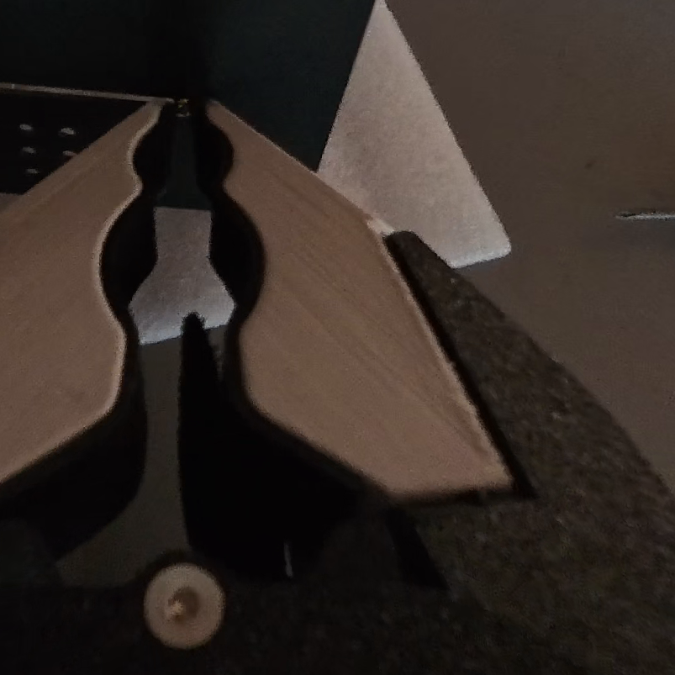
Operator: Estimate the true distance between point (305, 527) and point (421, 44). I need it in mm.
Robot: 177 millimeters
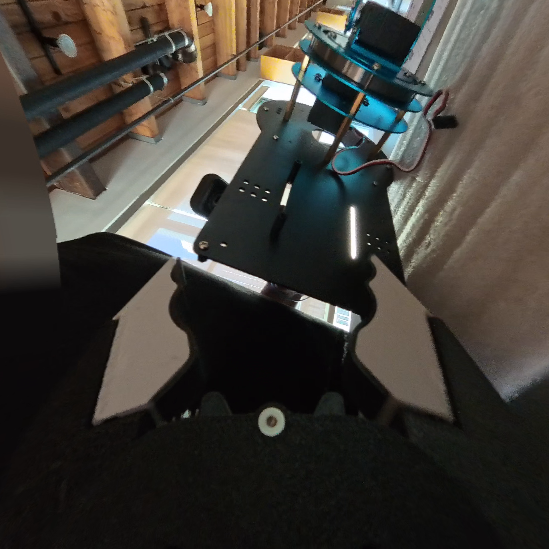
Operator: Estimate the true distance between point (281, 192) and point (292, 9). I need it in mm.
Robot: 7372 millimeters
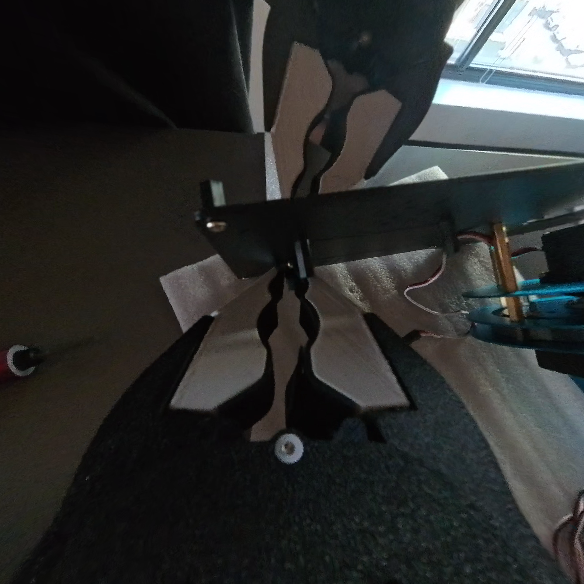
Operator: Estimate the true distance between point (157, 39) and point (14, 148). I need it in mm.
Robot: 145 millimeters
